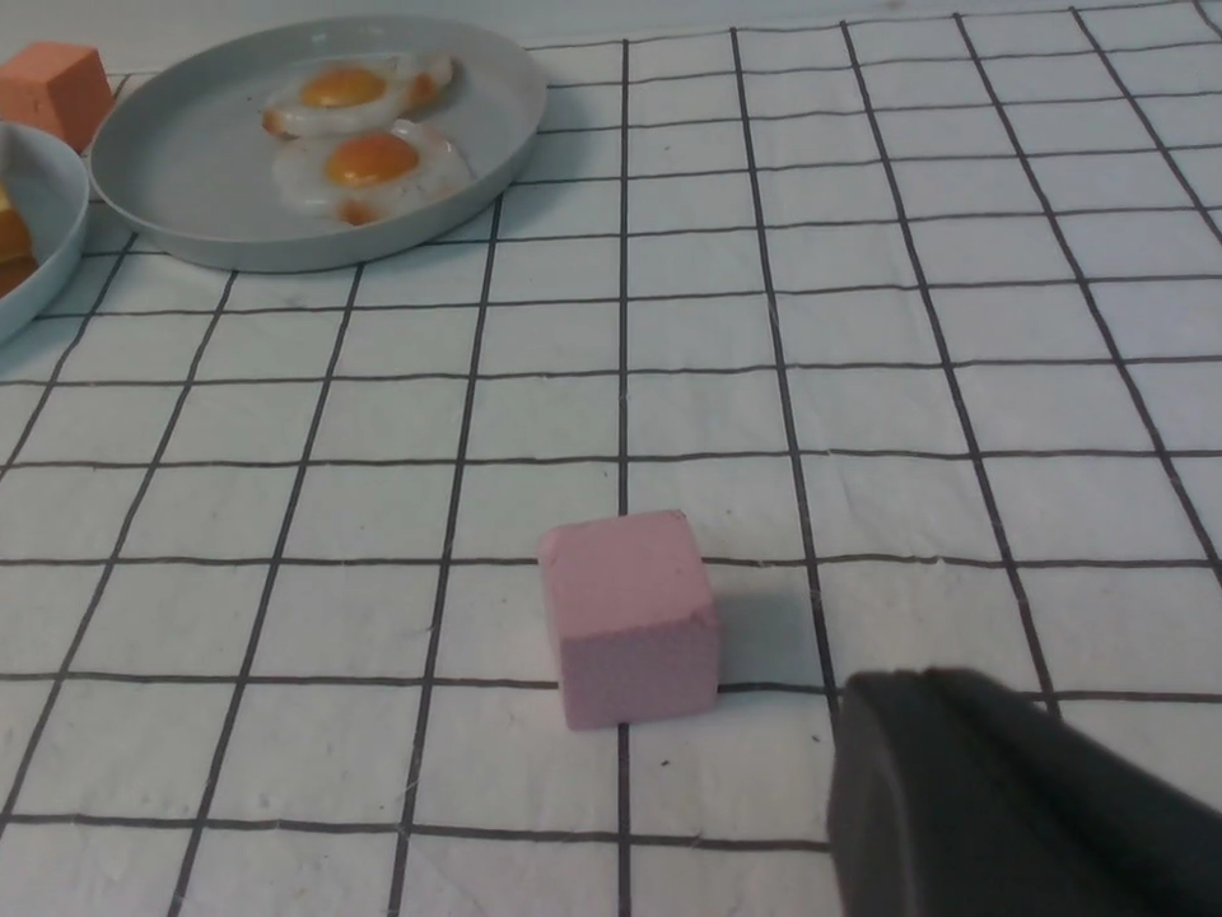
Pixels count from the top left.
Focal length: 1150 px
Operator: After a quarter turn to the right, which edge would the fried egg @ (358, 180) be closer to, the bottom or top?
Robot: top
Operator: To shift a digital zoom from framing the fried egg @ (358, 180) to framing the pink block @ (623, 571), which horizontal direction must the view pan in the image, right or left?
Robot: right
